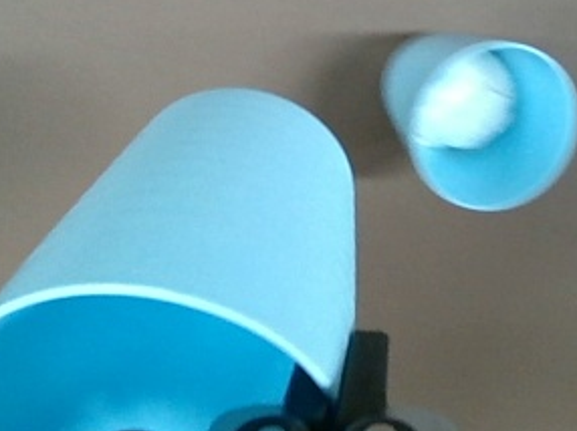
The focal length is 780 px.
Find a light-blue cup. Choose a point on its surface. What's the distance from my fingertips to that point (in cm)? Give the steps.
Where the fingertips would meet: at (344, 404), depth ≈ 16.4 cm
Light-blue cup: at (511, 170), depth ≈ 38.5 cm
Forward = object depth - fingertip depth = 38.5 - 16.4 = 22.1 cm
Right of the fingertips ≈ 6.8 cm
Down from the fingertips ≈ -3.2 cm
Distance = √(forward² + right² + down²) = √(22.1² + 6.8² + (-3.2)²) = 23.3 cm
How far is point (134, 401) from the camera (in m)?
0.175
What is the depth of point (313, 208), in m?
0.169
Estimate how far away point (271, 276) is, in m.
0.136
